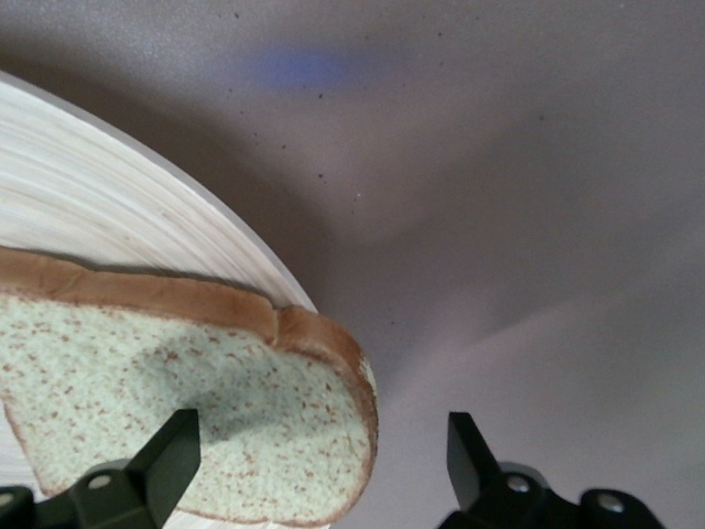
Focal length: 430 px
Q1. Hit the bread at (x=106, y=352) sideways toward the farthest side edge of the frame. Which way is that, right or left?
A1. Right.

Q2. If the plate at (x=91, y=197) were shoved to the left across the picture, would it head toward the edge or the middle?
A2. The edge.

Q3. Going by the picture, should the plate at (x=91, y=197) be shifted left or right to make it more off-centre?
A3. Left.

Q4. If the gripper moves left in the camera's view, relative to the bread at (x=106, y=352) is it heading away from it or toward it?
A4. Toward it.

